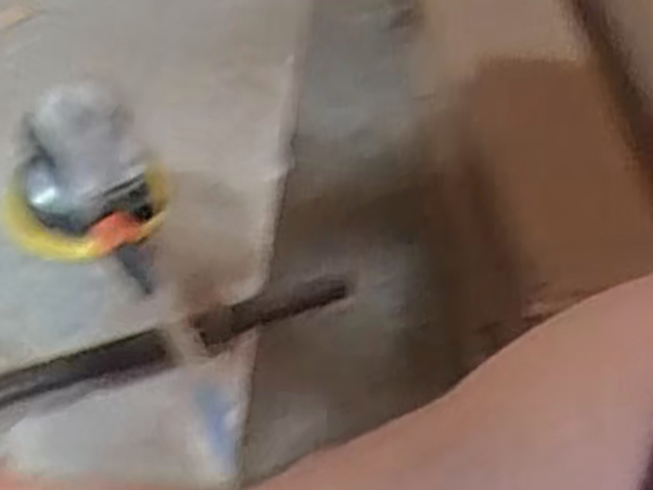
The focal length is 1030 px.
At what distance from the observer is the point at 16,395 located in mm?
640

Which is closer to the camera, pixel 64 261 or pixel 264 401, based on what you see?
pixel 64 261

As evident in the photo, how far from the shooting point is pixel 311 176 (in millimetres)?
1832

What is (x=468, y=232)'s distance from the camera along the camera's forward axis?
168.2cm

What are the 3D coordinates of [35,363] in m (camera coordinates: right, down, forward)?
(-0.195, 0.079, 0.681)

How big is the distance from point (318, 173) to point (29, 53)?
1.003 metres

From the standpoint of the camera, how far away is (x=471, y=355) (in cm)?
169.9

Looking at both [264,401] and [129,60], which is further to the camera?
[264,401]

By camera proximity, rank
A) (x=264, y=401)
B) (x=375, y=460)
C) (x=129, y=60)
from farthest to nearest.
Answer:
(x=264, y=401) > (x=129, y=60) > (x=375, y=460)

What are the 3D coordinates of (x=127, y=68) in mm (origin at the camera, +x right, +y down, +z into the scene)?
(-168, -149, 864)

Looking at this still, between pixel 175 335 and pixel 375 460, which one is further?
pixel 175 335

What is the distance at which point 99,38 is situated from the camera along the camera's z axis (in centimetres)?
87.2

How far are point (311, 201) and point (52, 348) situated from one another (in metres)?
1.172

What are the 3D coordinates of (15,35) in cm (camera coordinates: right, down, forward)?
(-27.3, -18.3, 89.3)

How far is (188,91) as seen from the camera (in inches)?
33.83

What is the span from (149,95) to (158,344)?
0.850ft

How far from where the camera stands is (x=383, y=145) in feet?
6.129

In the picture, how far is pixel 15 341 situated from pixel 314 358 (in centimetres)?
83.7

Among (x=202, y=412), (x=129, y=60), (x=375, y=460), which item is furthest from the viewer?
(x=129, y=60)

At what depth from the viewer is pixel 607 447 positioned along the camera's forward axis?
372 millimetres

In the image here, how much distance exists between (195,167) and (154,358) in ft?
0.603

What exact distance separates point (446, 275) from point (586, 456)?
52.37 inches

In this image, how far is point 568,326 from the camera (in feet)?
1.352
